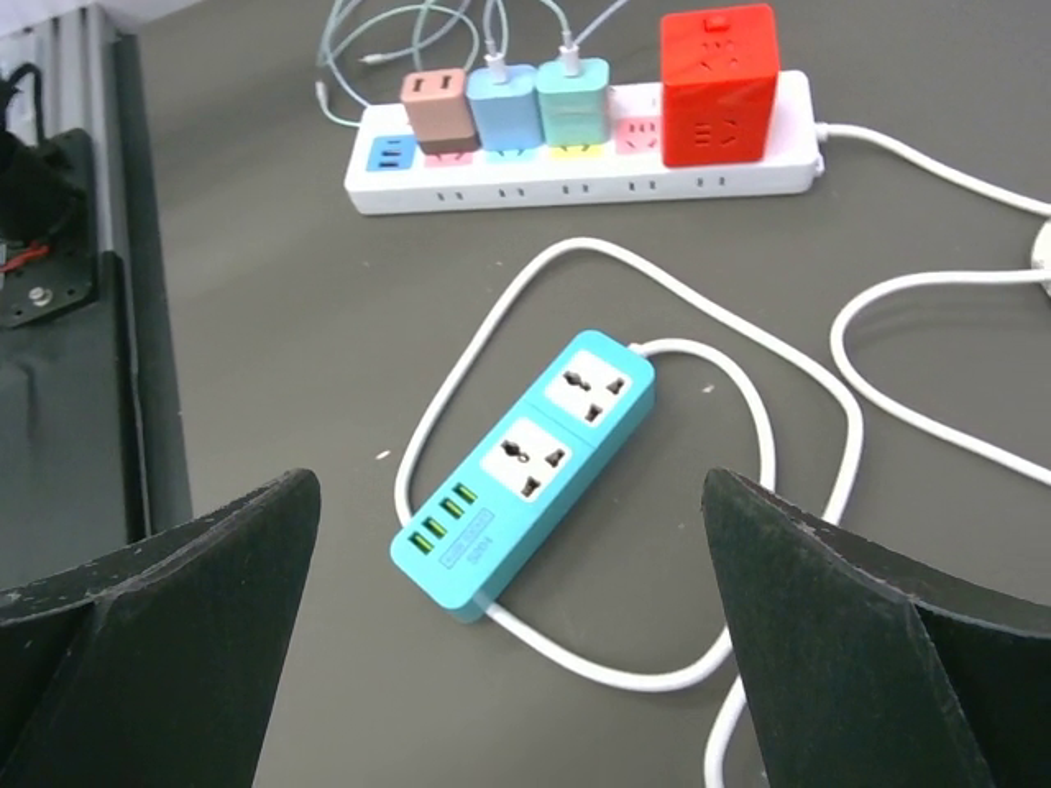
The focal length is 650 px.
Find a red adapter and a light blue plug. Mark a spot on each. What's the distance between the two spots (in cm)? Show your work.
Red adapter: pixel (720, 61), depth ≈ 33.8 cm
Light blue plug: pixel (575, 102), depth ≈ 38.1 cm
Difference in the image plane ≈ 7.3 cm
Depth difference = 38.1 − 33.8 = 4.3 cm
Total distance = √(difference in the image plane² + depth difference²) = √(7.3² + 4.3²) = 8.5 cm
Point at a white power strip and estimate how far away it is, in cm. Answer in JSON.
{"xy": [391, 179], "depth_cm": 42.7}
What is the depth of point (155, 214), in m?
0.512
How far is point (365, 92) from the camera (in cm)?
51.6
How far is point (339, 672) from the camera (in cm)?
32.2
